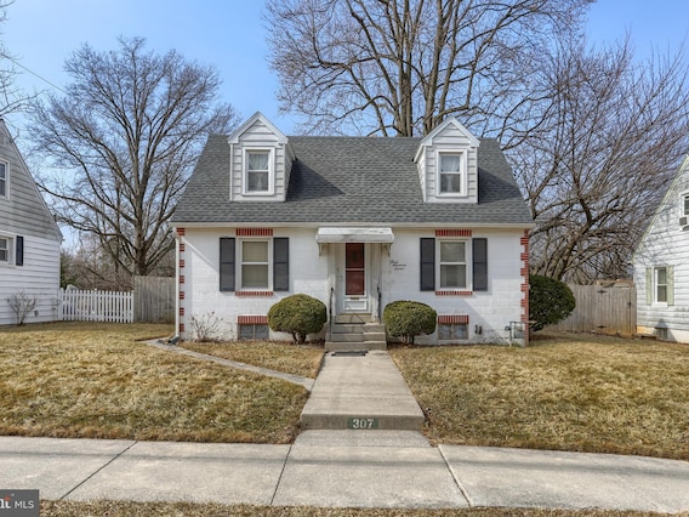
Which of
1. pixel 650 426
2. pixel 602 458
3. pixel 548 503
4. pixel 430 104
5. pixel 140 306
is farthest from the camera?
pixel 430 104

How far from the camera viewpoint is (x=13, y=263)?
1596 centimetres

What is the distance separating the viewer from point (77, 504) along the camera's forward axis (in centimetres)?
377

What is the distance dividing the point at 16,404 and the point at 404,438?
17.3 feet

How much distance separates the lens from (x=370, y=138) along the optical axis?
15.8m

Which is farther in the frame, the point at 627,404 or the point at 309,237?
the point at 309,237

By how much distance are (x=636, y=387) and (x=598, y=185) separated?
12485 millimetres

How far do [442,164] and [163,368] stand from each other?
9.19m

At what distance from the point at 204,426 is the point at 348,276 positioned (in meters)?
7.48

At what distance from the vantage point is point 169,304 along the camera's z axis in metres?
18.9

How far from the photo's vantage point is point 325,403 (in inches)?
263

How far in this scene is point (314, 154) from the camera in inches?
592

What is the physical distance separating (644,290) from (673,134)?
595 cm

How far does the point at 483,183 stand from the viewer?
45.5 ft

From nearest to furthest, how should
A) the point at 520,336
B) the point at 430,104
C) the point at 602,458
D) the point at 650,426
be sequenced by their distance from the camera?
the point at 602,458
the point at 650,426
the point at 520,336
the point at 430,104

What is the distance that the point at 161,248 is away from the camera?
26862 mm

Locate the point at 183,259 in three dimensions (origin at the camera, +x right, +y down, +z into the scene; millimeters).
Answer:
(-4325, 16, 12606)

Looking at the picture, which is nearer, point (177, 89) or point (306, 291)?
point (306, 291)

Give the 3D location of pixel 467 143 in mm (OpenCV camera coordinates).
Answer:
(3474, -3237, 13251)

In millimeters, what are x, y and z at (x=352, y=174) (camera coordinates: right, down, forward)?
(238, -2565, 14266)

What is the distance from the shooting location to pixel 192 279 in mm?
12552

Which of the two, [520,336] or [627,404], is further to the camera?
[520,336]

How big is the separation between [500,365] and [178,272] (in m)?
8.36
